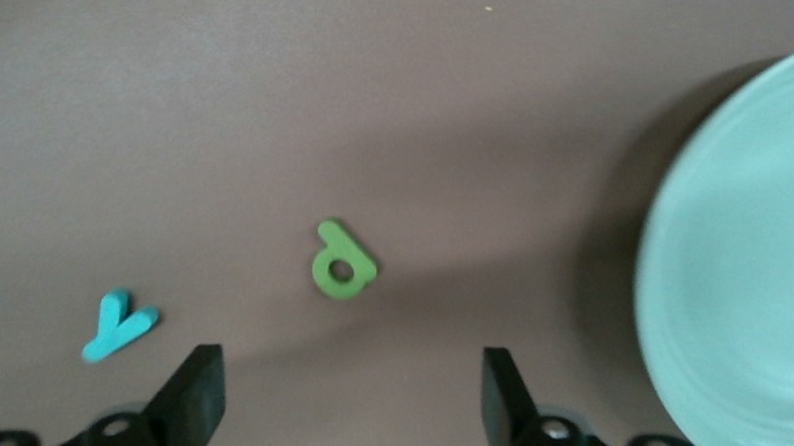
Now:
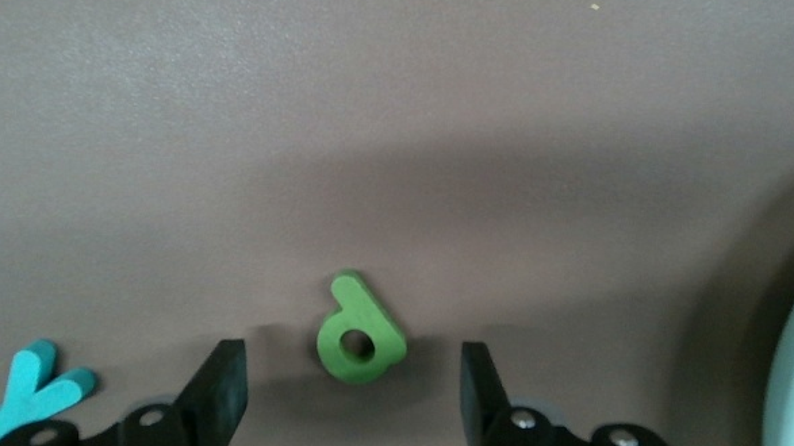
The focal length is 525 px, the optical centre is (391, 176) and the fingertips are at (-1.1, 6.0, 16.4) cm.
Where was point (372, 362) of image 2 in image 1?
[352, 282]
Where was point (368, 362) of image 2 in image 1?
[349, 282]
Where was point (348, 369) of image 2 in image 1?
[334, 288]
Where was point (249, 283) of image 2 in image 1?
[259, 232]
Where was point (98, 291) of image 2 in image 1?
[153, 250]
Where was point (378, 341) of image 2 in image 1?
[355, 267]
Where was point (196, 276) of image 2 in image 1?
[221, 232]
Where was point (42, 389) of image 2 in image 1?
[123, 323]
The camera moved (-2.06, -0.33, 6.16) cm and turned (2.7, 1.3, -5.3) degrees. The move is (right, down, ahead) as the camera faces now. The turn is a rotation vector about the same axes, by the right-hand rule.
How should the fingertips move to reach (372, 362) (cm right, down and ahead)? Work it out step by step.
Match in image 1: (352, 282)
Lens distortion: small
Without the rotation = (352, 282) rotated by (-2.7, -1.3, 5.3) degrees = (329, 304)
Disparity in y = 304 - 362 = -58 px
Pixels from centre = 304 - 176 = 128 px
Depth = (focal length * move down - pixels from centre * move ahead) / disparity = (525 * (-0.33) - 128 * 6.16) / (-58) = (-173.25 - 788.48) / (-58) = -961.73 / (-58) = 16.6 cm
Right of the camera = (x - centre x) * depth / focal length = (372 - 391) * 16.6 / 525 = -0.6 cm
Down from the camera = (y - centre y) * depth / focal length = (362 - 176) * 16.6 / 525 = 5.9 cm
Offset = (right, down, depth) - fingertips = (-0.6, 5.9, 16.6) - (-1.1, 6.0, 16.4) = (0.5, -0.1, 0.2) cm
Between the fingers? yes
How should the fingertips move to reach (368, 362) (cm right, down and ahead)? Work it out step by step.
Match in image 1: (349, 282)
Lens distortion: small
Without the rotation = (349, 282) rotated by (-2.7, -1.3, 5.3) degrees = (326, 303)
Disparity in y = 303 - 362 = -59 px
Pixels from centre = 303 - 176 = 127 px
Depth = (focal length * move down - pixels from centre * move ahead) / disparity = (525 * (-0.33) - 127 * 6.16) / (-59) = (-173.25 - 782.32) / (-59) = -955.57 / (-59) = 16.2 cm
Right of the camera = (x - centre x) * depth / focal length = (368 - 391) * 16.2 / 525 = -0.7 cm
Down from the camera = (y - centre y) * depth / focal length = (362 - 176) * 16.2 / 525 = 5.7 cm
Offset = (right, down, depth) - fingertips = (-0.7, 5.7, 16.2) - (-1.1, 6.0, 16.4) = (0.4, -0.3, -0.2) cm
Between the fingers? yes
